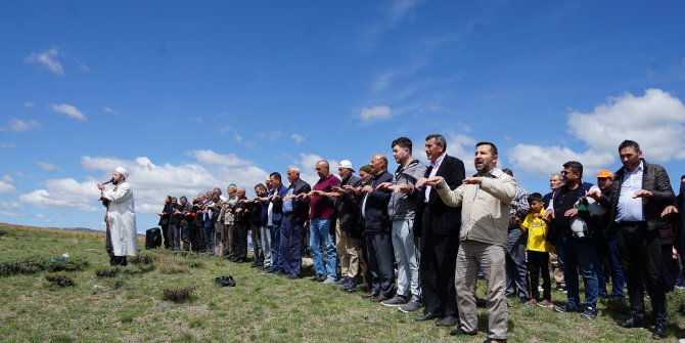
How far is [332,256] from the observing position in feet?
31.2

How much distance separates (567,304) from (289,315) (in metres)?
4.08

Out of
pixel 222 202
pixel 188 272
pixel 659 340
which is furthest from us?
pixel 222 202

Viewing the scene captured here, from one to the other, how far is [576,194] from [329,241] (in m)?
4.62

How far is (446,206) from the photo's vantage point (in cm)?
572

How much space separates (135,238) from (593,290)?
30.6ft

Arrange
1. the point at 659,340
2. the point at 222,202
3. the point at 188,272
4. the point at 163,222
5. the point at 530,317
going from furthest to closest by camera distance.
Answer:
the point at 163,222 > the point at 222,202 > the point at 188,272 > the point at 530,317 > the point at 659,340

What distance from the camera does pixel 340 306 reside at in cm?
710

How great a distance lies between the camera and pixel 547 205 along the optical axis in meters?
8.12

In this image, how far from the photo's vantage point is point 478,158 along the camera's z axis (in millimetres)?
5359

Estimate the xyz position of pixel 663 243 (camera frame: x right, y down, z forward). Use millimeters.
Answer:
(4734, 1057, 6938)

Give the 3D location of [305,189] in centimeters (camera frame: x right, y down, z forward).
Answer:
(-82, 41, 1034)

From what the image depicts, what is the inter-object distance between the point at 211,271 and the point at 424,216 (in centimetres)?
656

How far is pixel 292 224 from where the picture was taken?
1028 cm

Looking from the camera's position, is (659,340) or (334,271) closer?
(659,340)

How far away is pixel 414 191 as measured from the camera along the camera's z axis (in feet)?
22.7

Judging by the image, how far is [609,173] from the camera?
700 centimetres

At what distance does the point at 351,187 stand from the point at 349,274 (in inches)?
70.8

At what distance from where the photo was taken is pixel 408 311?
657 centimetres

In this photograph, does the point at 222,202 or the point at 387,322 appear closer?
the point at 387,322

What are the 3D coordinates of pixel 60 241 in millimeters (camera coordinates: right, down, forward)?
(-12621, 3115, 21047)

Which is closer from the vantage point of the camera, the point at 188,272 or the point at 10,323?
the point at 10,323

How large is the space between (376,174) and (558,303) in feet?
11.9
